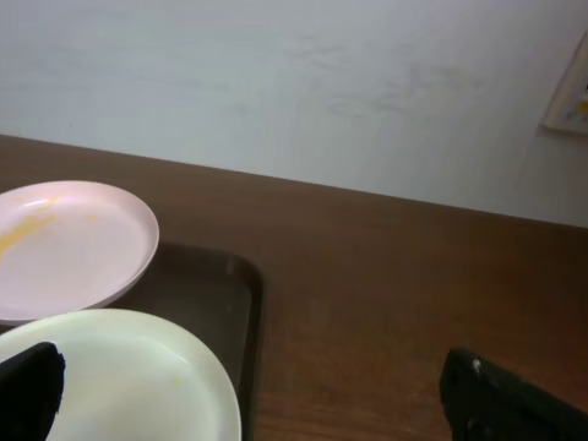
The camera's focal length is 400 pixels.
What's the approach distance from the fingertips to the tray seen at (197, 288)? Tell me briefly. Answer: 239 mm ahead.
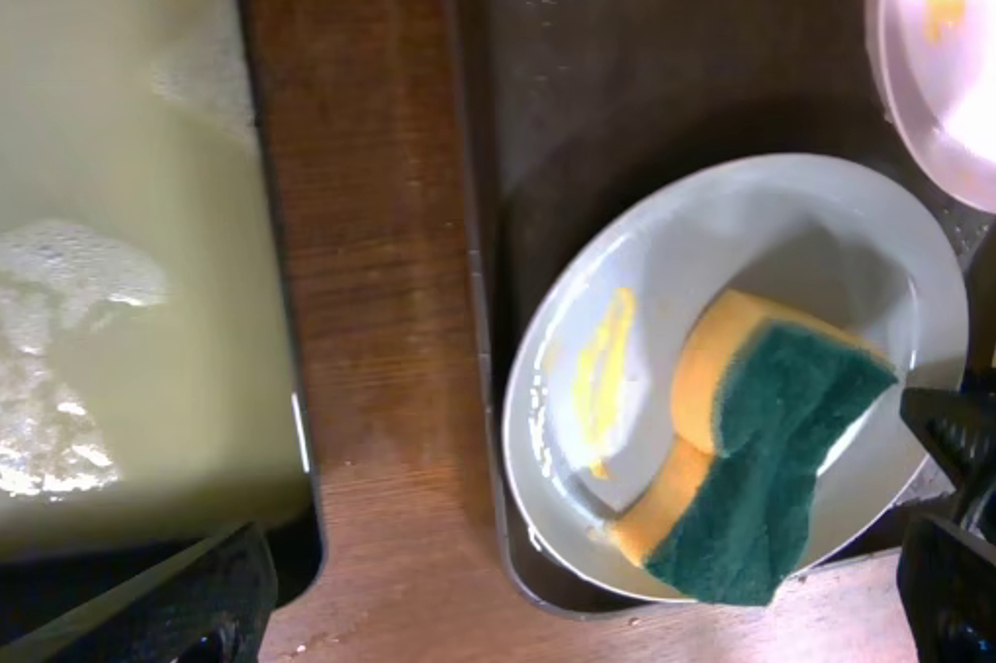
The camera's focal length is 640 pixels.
What's the approach distance from the fingertips to the tray seen at (642, 75)? Tell me briefly. Answer: 149 mm ahead.
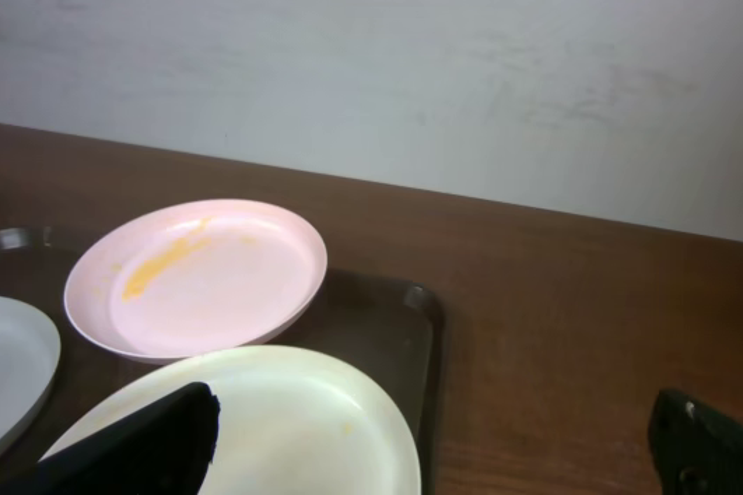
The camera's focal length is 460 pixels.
What's the approach distance from the fingertips to the tray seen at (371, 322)? Tell me briefly. Answer: 239 mm ahead.
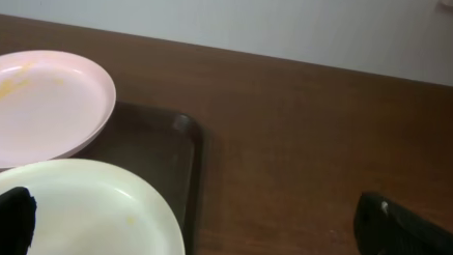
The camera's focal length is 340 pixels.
What's the approach distance from the fingertips to the tray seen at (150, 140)? Tell me briefly. Answer: 242 mm ahead.
